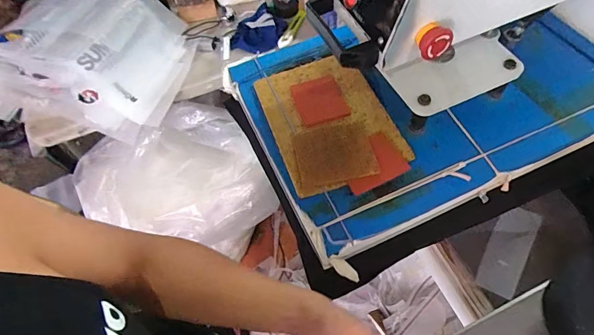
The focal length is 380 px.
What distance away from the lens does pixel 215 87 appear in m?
1.02

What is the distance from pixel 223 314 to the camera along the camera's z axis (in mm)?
445

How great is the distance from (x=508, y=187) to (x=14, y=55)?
107.2 centimetres

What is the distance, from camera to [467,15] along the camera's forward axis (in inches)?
17.24

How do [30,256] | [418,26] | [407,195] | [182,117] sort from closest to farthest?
1. [30,256]
2. [418,26]
3. [407,195]
4. [182,117]

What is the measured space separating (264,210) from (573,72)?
2.610ft

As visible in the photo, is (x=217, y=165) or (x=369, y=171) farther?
(x=217, y=165)

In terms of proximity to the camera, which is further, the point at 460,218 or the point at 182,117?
the point at 182,117

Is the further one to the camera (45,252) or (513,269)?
(513,269)

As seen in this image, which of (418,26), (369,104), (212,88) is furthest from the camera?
(212,88)

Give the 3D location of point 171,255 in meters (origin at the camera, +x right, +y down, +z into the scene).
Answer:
(-0.143, 0.100, 0.430)

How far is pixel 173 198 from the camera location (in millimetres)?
1069

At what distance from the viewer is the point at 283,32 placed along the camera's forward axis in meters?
1.05

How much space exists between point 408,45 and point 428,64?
0.614ft

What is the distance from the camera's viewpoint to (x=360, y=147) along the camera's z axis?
0.58 metres

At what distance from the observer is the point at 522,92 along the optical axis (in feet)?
2.16

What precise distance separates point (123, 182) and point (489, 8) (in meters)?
0.97

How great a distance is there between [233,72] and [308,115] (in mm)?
196

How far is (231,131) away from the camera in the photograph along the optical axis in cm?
116.5

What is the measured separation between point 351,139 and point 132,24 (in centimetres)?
79.2

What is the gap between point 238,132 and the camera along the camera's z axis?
3.785 ft

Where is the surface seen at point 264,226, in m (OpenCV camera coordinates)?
(-0.146, 0.259, 1.668)

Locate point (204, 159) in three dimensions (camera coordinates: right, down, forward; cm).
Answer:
(-29.5, -2.6, 119.9)
